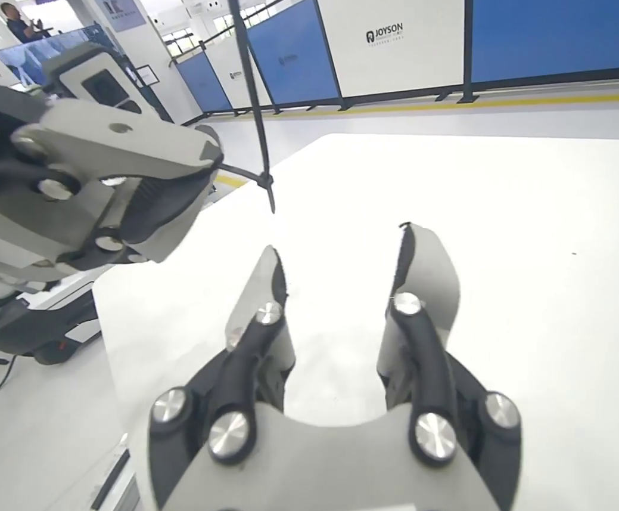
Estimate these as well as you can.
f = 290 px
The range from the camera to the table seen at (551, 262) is 21.2 cm.
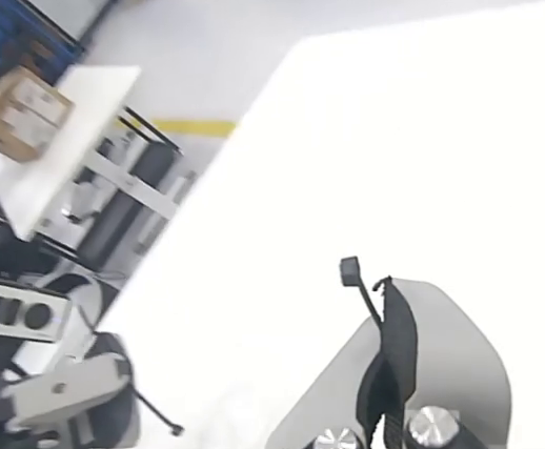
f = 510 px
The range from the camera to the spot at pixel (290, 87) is 67.6 cm.
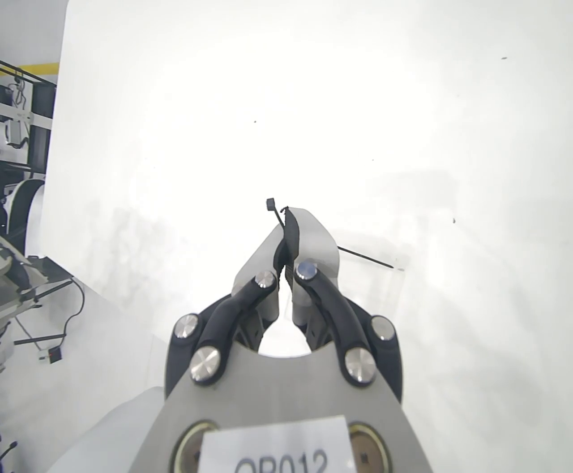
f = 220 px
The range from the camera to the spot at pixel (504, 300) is 17.0 cm.
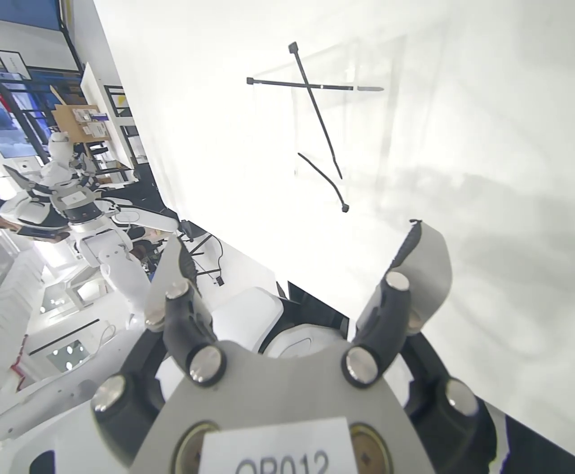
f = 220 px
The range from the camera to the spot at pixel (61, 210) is 45.1 cm.
